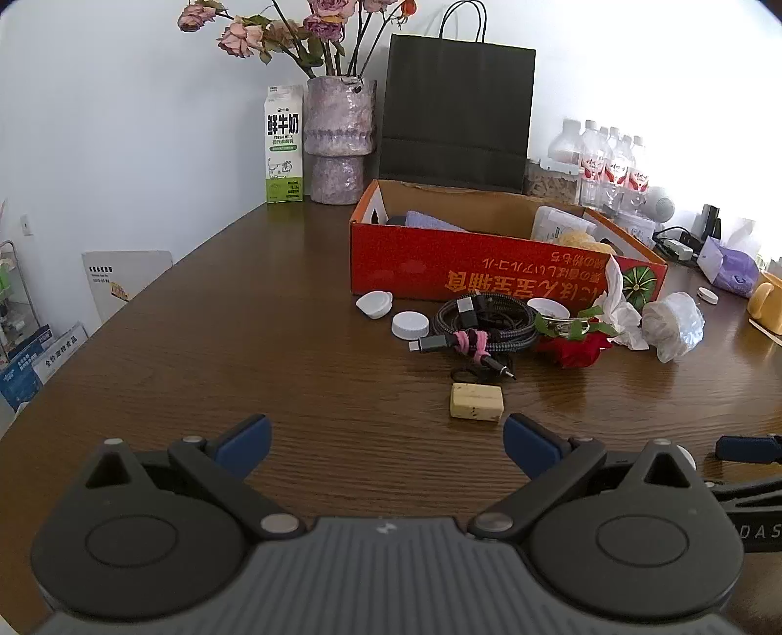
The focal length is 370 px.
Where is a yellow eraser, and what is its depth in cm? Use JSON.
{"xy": [479, 402], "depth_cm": 21.3}
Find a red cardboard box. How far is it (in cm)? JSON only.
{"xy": [414, 263], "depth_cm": 31.7}
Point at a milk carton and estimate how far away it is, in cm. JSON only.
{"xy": [283, 166], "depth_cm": 62.3}
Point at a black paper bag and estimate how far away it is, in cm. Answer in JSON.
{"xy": [457, 100], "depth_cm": 52.4}
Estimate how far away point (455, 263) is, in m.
0.314
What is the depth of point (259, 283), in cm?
36.2
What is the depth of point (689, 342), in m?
0.243
